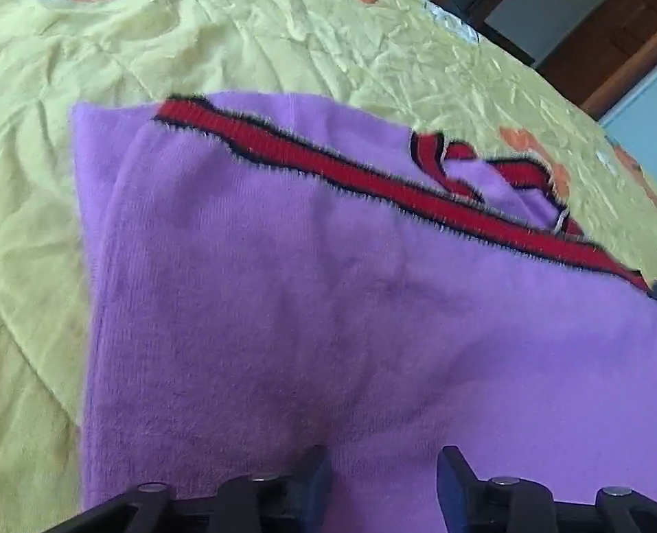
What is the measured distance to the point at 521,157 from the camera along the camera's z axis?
14.31 inches

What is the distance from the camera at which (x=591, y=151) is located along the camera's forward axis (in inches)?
25.27

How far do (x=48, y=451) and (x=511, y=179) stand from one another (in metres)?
0.35

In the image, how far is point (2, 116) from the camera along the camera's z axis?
0.17 metres

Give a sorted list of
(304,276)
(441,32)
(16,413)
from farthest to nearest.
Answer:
(441,32), (304,276), (16,413)

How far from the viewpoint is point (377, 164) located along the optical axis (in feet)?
0.92

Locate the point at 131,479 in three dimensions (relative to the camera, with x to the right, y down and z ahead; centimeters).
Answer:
(-5.0, 5.1, 11.3)

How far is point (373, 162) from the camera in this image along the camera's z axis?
11.08 inches

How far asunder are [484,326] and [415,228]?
2.27 inches

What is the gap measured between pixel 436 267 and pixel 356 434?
100 millimetres

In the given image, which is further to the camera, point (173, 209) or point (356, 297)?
point (356, 297)

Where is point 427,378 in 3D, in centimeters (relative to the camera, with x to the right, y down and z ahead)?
(3.9, 4.4, 19.4)

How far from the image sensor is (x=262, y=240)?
192 millimetres

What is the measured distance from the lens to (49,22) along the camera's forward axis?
22.2 centimetres

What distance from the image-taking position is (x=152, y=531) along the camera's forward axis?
0.07 metres

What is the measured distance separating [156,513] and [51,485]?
0.06 meters

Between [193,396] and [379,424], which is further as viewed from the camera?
[379,424]
